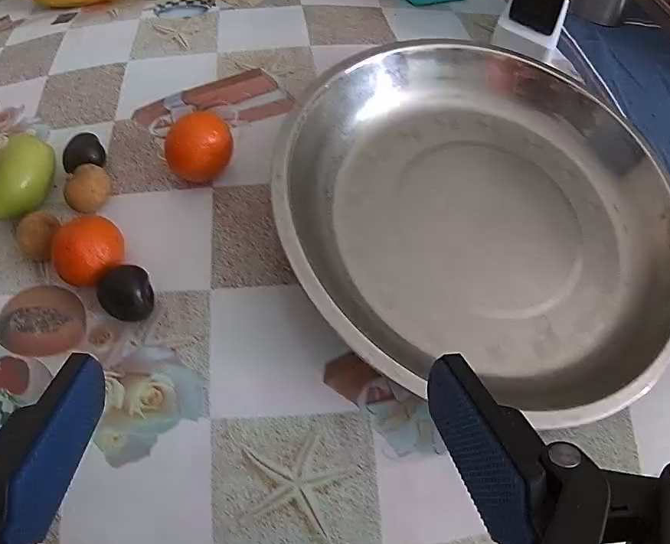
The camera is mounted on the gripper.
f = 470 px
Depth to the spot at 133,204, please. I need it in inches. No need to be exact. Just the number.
9
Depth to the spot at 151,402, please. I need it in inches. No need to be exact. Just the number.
7
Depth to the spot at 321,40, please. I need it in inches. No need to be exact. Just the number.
12
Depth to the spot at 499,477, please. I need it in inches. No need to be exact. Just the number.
3
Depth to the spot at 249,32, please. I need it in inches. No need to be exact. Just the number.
12
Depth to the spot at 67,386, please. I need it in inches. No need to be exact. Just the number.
3
